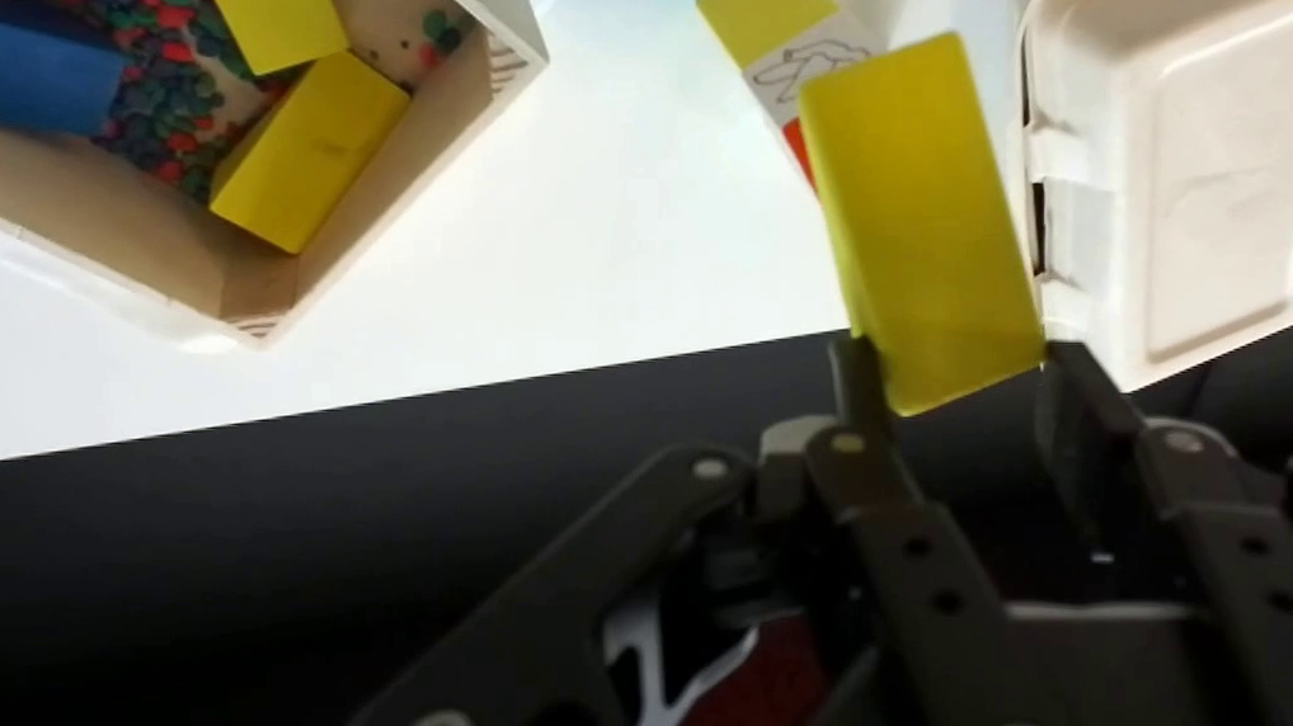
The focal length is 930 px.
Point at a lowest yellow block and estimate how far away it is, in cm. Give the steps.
Pixel: (286, 175)
Endpoints: (245, 229), (367, 66)
Apparent span = √((367 − 245)² + (229 − 66)²) = 204 px
Physical span ≈ 6.7 cm
Distance = focal length × physical span ÷ apparent span = 930 × 6.7 ÷ 204 = 30.5 cm
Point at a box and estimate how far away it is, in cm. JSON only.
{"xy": [76, 220], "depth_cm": 27.3}
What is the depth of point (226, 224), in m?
0.329
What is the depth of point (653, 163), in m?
0.378
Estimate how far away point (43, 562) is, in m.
0.648
